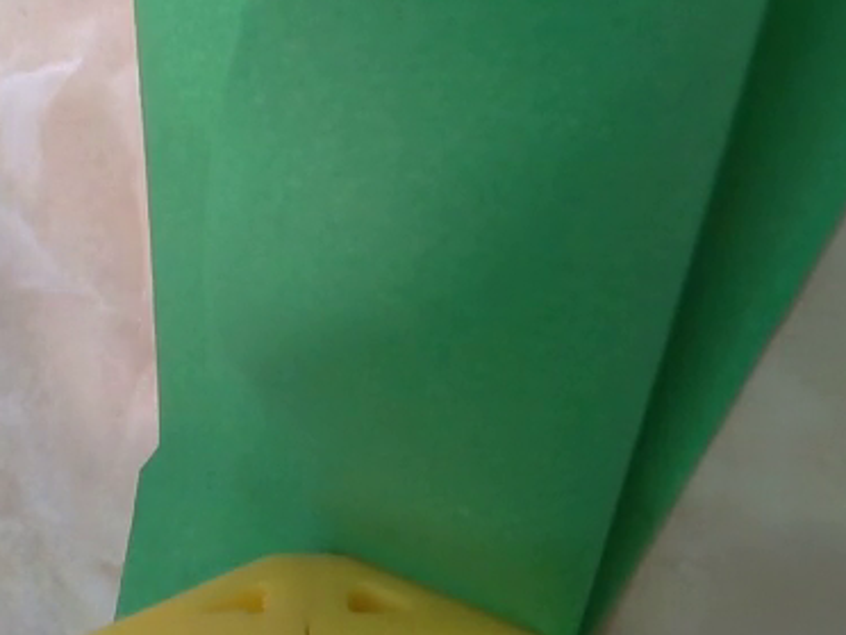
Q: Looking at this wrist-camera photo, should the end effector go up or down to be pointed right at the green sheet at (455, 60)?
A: Up
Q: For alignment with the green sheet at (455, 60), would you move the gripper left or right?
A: Right
